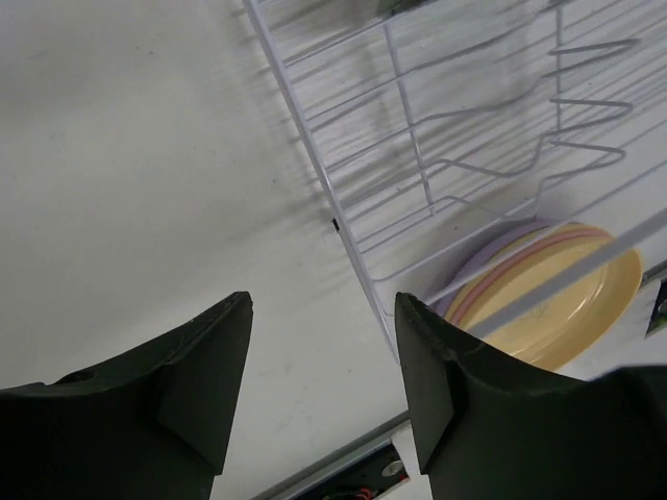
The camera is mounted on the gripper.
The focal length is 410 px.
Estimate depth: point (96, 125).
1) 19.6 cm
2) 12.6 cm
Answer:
1)
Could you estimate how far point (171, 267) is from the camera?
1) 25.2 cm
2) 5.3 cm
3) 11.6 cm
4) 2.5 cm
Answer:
1)
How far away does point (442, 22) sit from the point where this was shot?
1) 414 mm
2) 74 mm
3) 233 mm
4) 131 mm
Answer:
3)
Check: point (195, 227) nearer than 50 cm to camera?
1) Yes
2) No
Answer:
1)
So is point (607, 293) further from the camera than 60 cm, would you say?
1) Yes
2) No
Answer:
2)
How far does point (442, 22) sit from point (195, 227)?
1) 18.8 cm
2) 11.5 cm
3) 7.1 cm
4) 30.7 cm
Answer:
1)
